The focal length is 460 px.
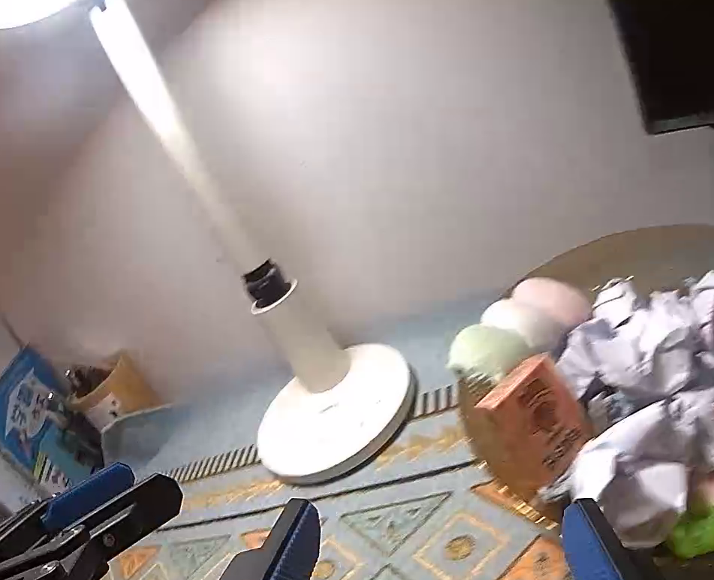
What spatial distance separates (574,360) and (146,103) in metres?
0.355

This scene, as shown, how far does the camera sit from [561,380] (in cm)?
21.7

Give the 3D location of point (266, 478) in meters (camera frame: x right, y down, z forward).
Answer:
(-0.086, 0.164, 0.387)

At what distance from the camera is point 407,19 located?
0.334 metres

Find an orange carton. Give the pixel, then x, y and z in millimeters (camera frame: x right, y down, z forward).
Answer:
(534, 426), at (87, 66, 208)

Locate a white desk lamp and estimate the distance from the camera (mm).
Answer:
[335, 411], 391 mm

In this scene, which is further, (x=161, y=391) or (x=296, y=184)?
(x=161, y=391)

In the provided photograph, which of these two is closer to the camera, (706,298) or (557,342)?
(706,298)

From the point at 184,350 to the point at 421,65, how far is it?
1.320ft

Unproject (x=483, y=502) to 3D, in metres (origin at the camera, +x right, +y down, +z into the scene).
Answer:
(0.078, 0.133, 0.262)

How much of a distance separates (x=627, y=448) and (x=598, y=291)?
0.595ft

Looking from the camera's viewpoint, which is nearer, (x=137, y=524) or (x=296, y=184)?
(x=137, y=524)

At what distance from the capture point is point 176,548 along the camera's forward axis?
36.4 centimetres

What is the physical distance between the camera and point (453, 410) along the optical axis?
0.346 meters

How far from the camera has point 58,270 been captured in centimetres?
50.9

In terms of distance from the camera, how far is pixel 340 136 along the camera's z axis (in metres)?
0.393

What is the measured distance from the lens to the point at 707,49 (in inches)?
8.08

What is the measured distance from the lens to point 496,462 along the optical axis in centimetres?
21.3

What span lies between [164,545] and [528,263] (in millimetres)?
447
